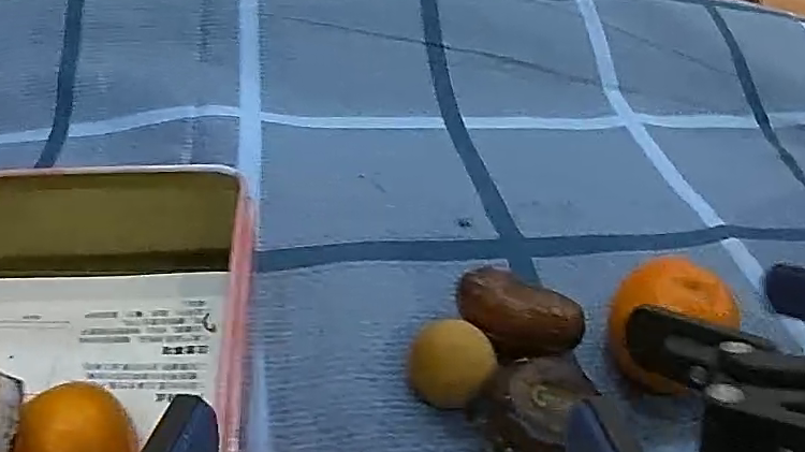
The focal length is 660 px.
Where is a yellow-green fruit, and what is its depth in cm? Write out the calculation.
Position in the image: (449, 366)
Endpoints: (422, 397), (474, 326)
Size in pixels = sqrt((474 - 422)**2 + (397 - 326)**2) = 88 px
Actual size ~ 2.5 cm
Distance from the camera = focal length * actual size / size in pixels = 660 * 2.5 / 88 = 18.8 cm
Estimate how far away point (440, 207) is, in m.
0.28
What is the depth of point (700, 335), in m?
0.16
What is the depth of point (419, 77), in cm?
35.3
